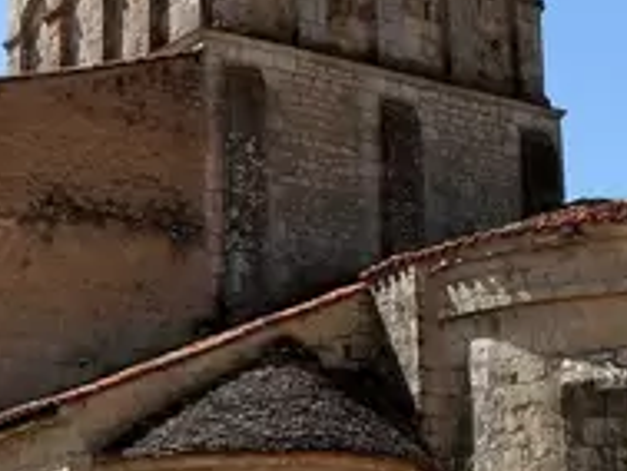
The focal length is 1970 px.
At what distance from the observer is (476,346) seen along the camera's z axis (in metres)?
16.2

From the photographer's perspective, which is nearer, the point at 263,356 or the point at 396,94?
the point at 263,356

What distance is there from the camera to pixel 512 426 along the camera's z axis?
620 inches

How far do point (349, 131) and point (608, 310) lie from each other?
6141mm

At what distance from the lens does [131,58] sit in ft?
71.3

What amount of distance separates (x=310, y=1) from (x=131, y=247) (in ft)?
12.8

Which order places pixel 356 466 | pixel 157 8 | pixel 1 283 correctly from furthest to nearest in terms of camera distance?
pixel 157 8, pixel 1 283, pixel 356 466

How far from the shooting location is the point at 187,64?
20294 millimetres

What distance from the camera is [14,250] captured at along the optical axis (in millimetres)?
18569

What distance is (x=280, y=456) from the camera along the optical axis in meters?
15.0

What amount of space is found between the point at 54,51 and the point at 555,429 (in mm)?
10437

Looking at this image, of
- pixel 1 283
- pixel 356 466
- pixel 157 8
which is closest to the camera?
pixel 356 466

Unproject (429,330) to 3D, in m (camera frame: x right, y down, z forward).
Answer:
(0.97, 0.79, 16.55)

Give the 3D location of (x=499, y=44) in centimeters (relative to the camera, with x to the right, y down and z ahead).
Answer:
(218, -224, 2311)

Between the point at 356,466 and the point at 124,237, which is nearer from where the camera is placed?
the point at 356,466

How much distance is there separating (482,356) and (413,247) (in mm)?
5093

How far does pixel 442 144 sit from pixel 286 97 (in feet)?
6.84

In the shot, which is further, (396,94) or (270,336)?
(396,94)

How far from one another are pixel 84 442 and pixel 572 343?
392cm

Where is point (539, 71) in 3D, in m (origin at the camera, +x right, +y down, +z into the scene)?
(2.66, -1.94, 23.21)

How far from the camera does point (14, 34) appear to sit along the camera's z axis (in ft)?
81.1

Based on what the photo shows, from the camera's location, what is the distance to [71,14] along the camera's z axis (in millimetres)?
23641

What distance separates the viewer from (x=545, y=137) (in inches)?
898
